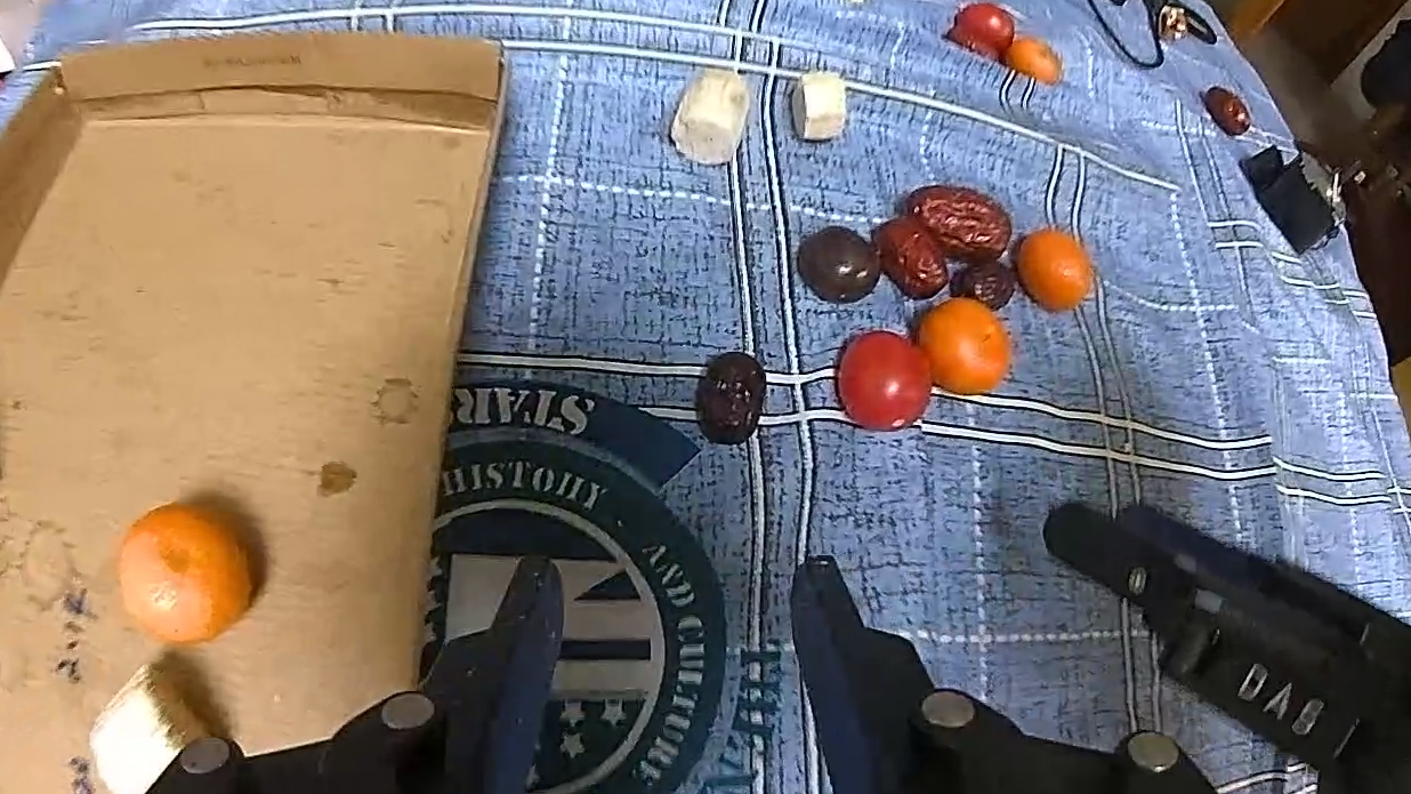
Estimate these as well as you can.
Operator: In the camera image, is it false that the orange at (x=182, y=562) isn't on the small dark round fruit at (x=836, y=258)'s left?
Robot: yes
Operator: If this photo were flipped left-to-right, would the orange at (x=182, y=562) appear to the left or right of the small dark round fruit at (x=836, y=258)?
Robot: right
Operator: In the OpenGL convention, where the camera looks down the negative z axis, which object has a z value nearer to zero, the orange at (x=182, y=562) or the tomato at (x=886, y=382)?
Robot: the orange
